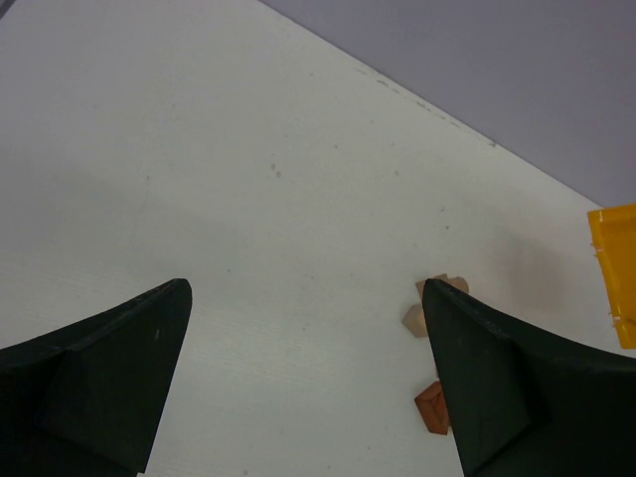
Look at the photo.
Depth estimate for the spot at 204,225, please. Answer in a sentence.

From the lens, the spot at 204,225 is about 401 millimeters away.

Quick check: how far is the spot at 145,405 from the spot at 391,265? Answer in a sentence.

As the crow flies, the spot at 145,405 to the spot at 391,265 is 410 millimeters.

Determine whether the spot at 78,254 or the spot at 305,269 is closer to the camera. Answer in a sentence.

The spot at 78,254 and the spot at 305,269 differ in depth, and the closer of them is the spot at 78,254.

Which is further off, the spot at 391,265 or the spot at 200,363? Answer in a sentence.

Between the spot at 391,265 and the spot at 200,363, the one lying at greater depth is the spot at 391,265.

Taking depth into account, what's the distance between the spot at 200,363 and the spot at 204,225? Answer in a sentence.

The Euclidean distance from the spot at 200,363 to the spot at 204,225 measures 137 millimeters.

